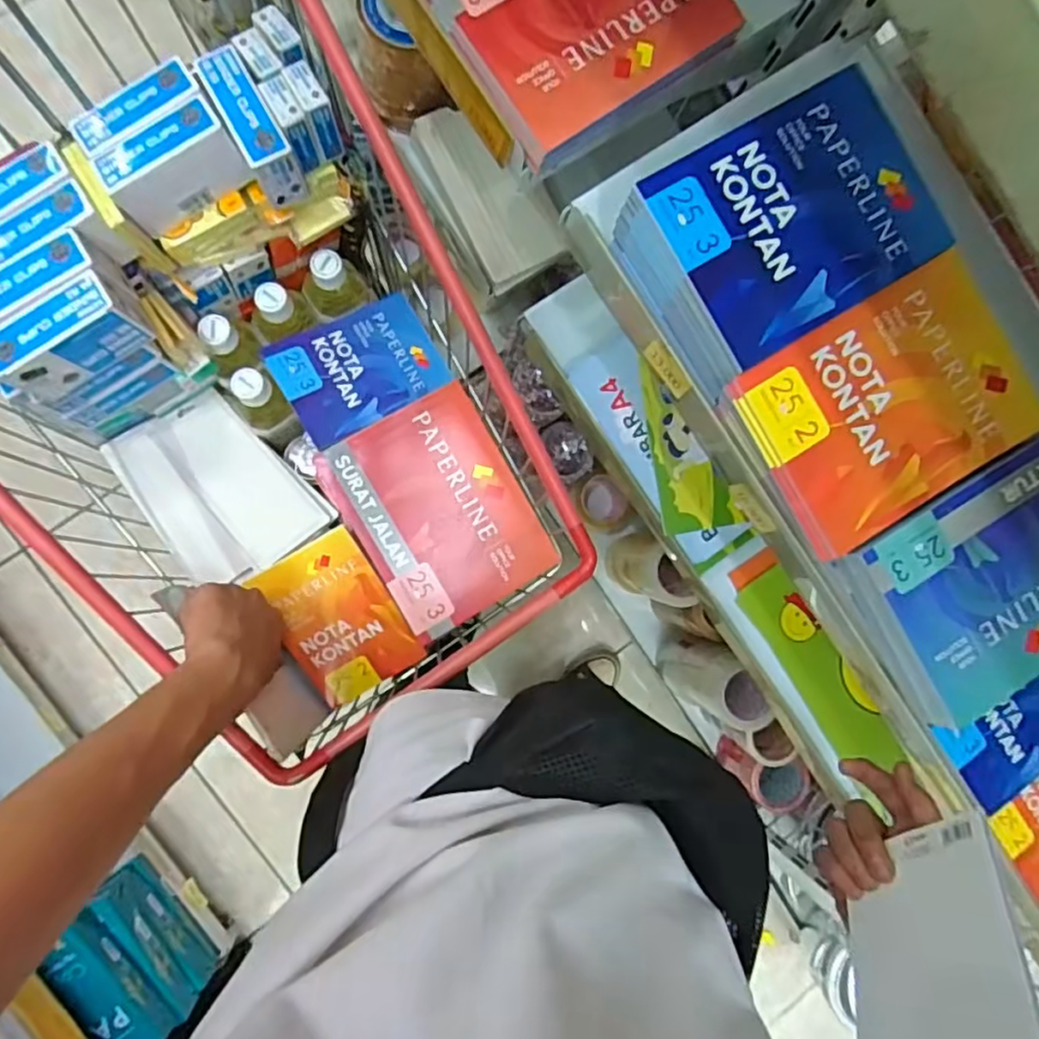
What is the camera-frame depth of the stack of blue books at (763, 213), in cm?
52.9
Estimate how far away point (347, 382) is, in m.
0.653
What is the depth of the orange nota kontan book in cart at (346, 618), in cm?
63.7
